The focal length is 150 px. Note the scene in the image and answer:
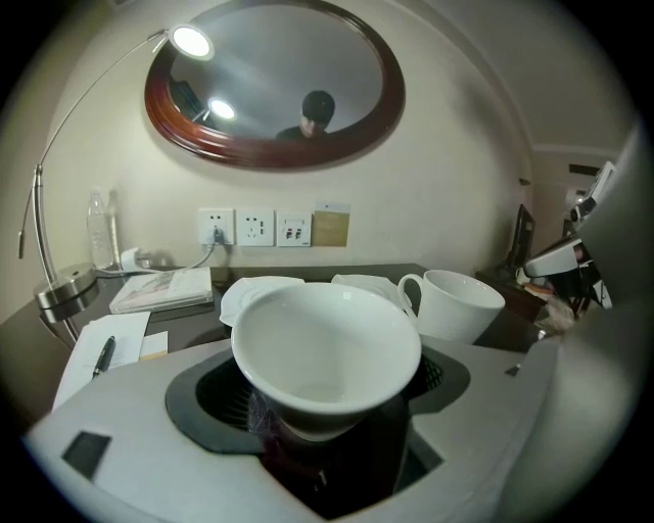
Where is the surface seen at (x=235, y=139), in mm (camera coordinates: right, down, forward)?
(-195, -267, 265)

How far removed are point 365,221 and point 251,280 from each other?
33.7 cm

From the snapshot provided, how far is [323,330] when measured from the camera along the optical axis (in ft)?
0.36

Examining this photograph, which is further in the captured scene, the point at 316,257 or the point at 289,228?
the point at 316,257

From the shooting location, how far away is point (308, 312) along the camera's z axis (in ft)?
0.34

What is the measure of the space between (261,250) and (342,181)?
280 millimetres

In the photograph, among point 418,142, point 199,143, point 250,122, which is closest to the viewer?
point 199,143

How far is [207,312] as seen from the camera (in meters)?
0.18

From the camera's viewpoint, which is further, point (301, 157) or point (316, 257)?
point (316, 257)

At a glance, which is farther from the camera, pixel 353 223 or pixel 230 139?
pixel 353 223

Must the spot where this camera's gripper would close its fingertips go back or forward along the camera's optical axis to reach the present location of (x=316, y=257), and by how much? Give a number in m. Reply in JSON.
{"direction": "forward", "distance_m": 0.309}

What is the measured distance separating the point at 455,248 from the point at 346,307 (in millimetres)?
802

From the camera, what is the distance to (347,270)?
0.42 m

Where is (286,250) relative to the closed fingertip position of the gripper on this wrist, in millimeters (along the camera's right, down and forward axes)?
(-102, -74, 280)

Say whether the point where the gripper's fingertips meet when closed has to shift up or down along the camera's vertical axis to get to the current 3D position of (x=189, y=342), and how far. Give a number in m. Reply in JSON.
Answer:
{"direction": "down", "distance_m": 0.042}

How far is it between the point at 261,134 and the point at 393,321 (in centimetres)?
42.1

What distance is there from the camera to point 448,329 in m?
0.12

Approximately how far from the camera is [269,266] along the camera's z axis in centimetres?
38.7

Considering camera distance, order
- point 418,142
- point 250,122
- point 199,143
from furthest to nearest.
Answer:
point 418,142
point 250,122
point 199,143

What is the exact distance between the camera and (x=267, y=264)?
0.38 m

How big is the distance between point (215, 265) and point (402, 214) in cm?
56.9

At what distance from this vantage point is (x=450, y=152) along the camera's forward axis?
1.493 ft

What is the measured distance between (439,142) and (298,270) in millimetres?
710

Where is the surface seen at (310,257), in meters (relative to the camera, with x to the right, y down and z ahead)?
(-0.035, -0.002, 0.414)

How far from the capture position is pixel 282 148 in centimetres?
30.1

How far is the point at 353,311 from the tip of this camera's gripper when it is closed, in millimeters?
22

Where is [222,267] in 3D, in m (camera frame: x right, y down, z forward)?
(-0.256, 0.021, 0.352)
